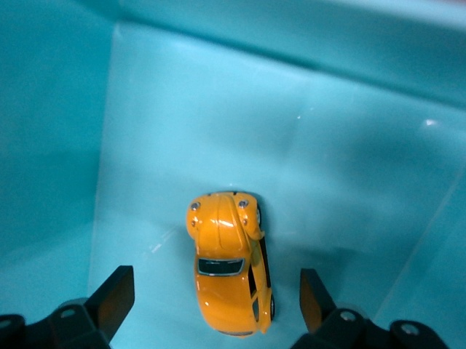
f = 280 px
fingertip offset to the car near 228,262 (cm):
1 to the right, 1 up, 0 forward
